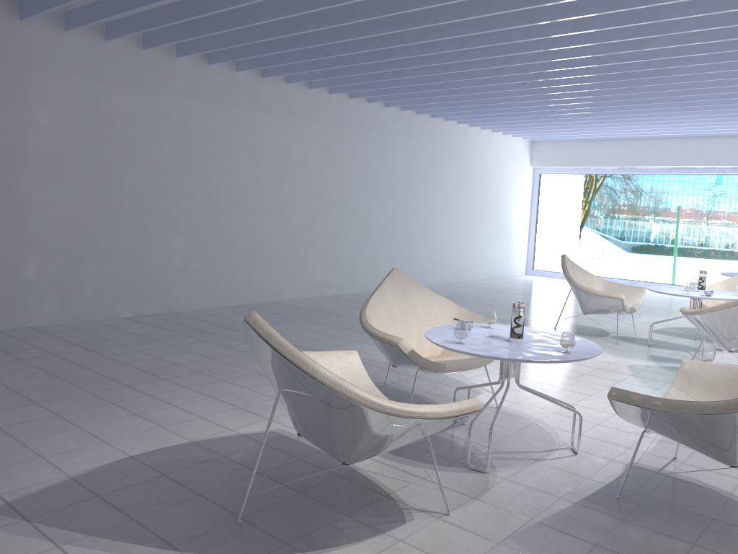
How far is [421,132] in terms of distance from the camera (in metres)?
9.13

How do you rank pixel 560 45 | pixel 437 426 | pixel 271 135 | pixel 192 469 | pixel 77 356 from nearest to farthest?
pixel 437 426 < pixel 192 469 < pixel 77 356 < pixel 560 45 < pixel 271 135

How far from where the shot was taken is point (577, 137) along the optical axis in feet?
35.2

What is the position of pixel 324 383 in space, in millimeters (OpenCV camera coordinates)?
(-144, 344, 2071)

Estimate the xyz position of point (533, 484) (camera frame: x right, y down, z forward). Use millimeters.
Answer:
(698, 878, 2707)

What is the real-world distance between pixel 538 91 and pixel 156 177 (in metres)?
4.16

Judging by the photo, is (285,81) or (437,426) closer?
(437,426)

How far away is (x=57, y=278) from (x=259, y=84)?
2.91 metres

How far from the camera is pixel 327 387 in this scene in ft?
6.80

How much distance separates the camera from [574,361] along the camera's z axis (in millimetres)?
2701

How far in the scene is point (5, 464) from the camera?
2.65 metres

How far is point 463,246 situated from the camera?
10276 mm

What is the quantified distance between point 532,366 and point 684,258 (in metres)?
8.34

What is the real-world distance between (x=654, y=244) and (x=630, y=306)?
6630mm

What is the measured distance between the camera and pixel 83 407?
11.2 feet

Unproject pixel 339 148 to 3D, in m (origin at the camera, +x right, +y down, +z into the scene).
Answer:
(-0.36, -1.59, 7.90)

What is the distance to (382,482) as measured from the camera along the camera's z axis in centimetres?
265

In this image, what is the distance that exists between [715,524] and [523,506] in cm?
72

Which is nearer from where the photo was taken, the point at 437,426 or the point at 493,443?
the point at 437,426

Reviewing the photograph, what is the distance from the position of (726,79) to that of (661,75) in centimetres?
80

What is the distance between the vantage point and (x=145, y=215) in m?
6.02

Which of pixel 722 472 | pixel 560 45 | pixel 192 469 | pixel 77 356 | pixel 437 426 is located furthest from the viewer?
pixel 560 45

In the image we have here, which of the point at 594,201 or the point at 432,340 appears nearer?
the point at 432,340
